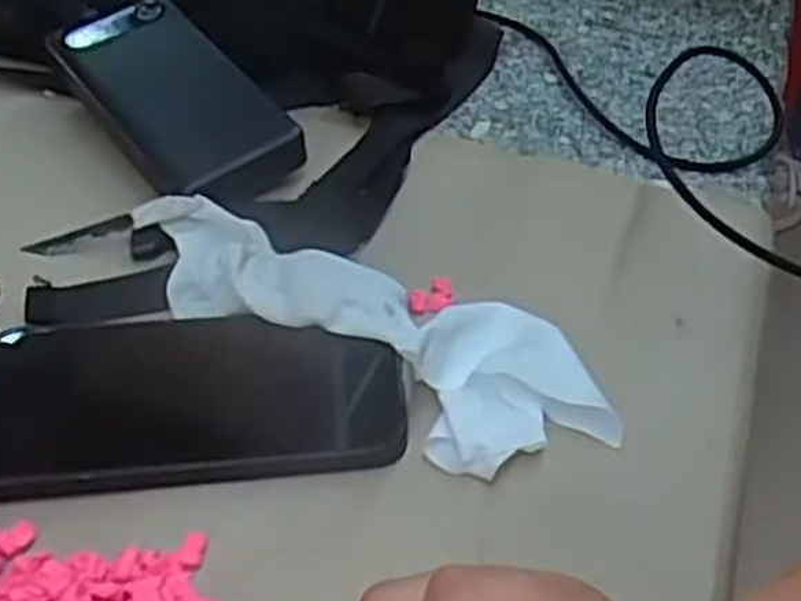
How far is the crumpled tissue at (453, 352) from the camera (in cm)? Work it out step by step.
Opposite edges: (166, 283), (621, 442)
Actual size ≈ 20.6 cm
Size in the image = √((621 - 166)² + (442 - 283)²) = 482 px
Focal length ≈ 990 px
Distance = focal length × actual size / size in the image = 990 × 20.6 / 482 = 42.3 cm
